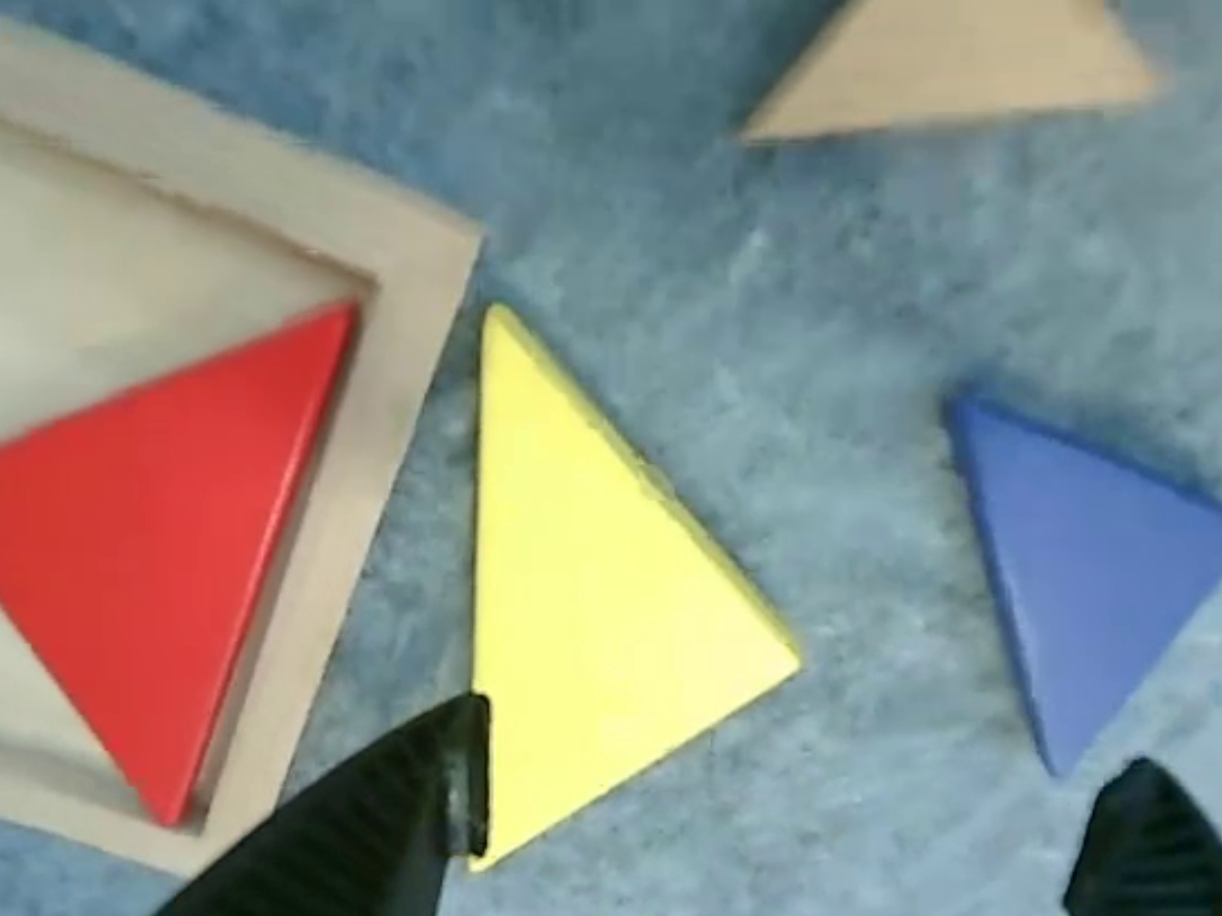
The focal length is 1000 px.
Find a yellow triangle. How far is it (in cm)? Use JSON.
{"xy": [588, 593], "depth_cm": 14.8}
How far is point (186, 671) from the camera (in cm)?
15.4
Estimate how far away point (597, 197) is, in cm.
13.0
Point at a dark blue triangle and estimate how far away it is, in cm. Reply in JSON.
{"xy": [1091, 561], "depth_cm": 14.1}
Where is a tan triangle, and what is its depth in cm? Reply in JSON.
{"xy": [946, 56], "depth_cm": 11.3}
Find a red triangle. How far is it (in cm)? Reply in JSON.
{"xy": [153, 539], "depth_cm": 14.4}
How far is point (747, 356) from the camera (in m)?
0.139
